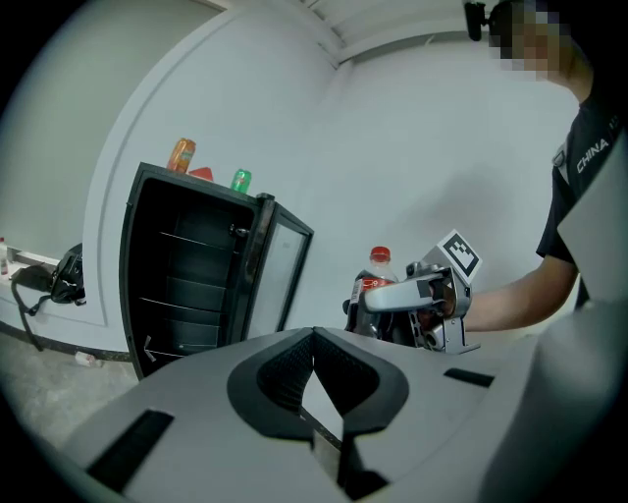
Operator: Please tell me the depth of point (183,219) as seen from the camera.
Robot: 51.2 centimeters
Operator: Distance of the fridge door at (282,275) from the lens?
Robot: 68.5 centimeters
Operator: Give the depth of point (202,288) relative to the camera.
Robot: 59.7 centimeters
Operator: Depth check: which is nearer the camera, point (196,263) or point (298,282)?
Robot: Point (196,263)
